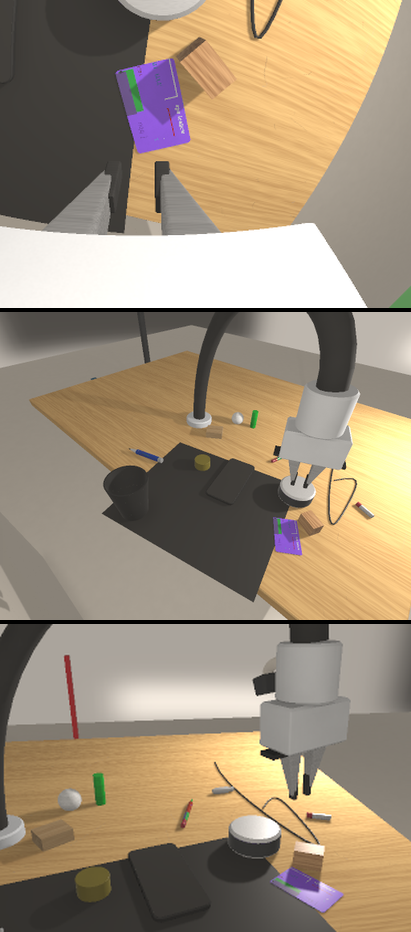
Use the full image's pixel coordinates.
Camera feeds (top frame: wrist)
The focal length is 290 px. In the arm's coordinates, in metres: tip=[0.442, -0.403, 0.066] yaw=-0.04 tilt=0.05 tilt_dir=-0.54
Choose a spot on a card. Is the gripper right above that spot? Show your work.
Card: pixel (154, 105)
Spot straight below the gripper: (139, 89)
Offset right in the picture ≈ 0.014 m
Offset up in the picture ≈ -0.015 m
Picture right, in the arm's axes = (cos(yaw), sin(yaw)) = (cos(-0.04), sin(-0.04)) = (0.999, -0.040)
Picture up, in the arm's axes = (-sin(yaw), cos(yaw)) = (0.040, 0.999)
Move = offset right × picture right + offset up × picture up = 0.014 × (0.999, -0.040) + (-0.015) × (0.040, 0.999) = (0.013, -0.016) m
New position = tip + move = (0.442, -0.403) + (0.013, -0.016) = (0.455, -0.419) m
Distance to move = √(0.013² + (-0.016)²) = 0.021 m
Lined up (within 0.02 m)? 0.021 ≥ 0.02, so no
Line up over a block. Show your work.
Block: pixel (205, 67)
Spot straight below the gripper: (139, 89)
Offset right in the picture ≈ 0.055 m
Offset up in the picture ≈ 0.025 m
Picture right, in the arm's axes = (cos(yaw), sin(yaw)) = (cos(-0.04), sin(-0.04)) = (0.999, -0.040)
Picture up, in the arm's axes = (-sin(yaw), cos(yaw)) = (0.040, 0.999)
Move = offset right × picture right + offset up × picture up = 0.055 × (0.999, -0.040) + 0.025 × (0.040, 0.999) = (0.056, 0.023) m
New position = tip + move = (0.442, -0.403) + (0.056, 0.023) = (0.498, -0.380) m
Distance to move = √(0.056² + 0.023²) = 0.061 m
Lined up already (within 0.02 m)? 0.061 ≥ 0.02, so no
